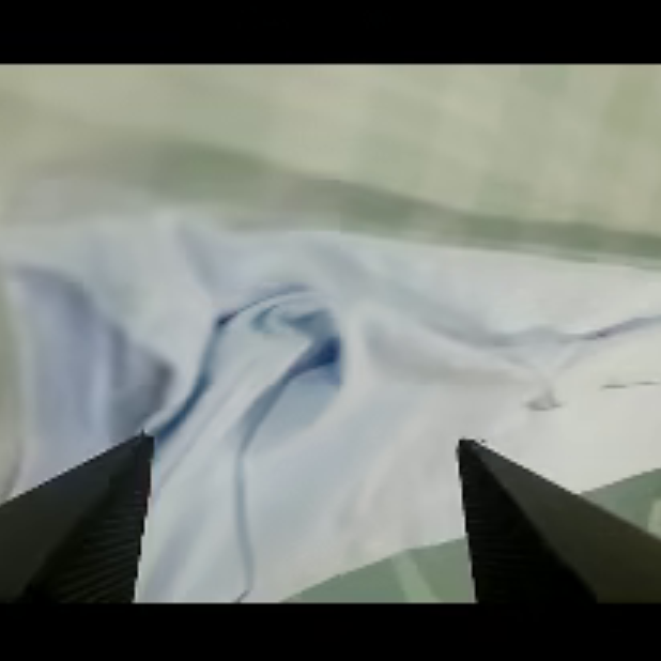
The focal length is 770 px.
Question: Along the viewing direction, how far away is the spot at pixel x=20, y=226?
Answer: 206 mm

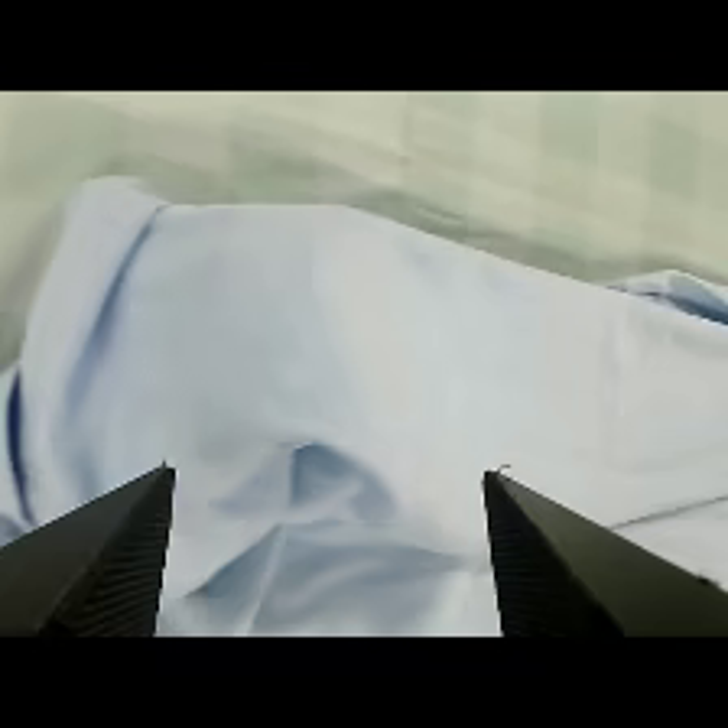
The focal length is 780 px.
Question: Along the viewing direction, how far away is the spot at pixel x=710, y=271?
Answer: 432 mm

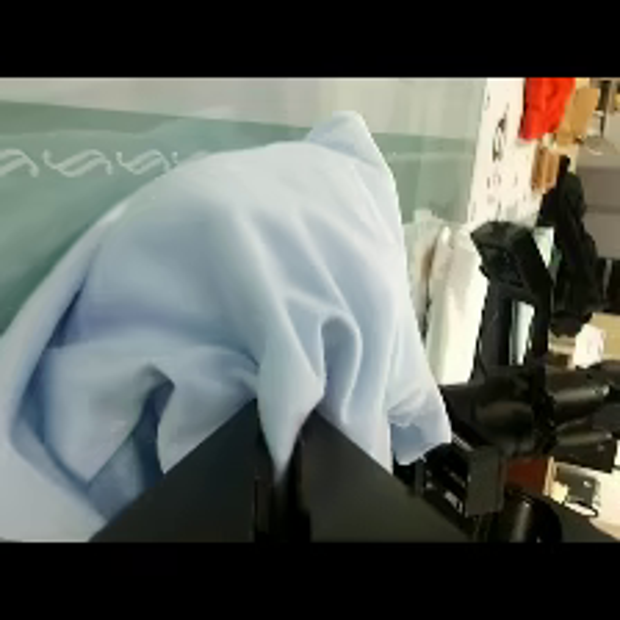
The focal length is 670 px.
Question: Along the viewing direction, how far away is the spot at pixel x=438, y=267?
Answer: 680 mm

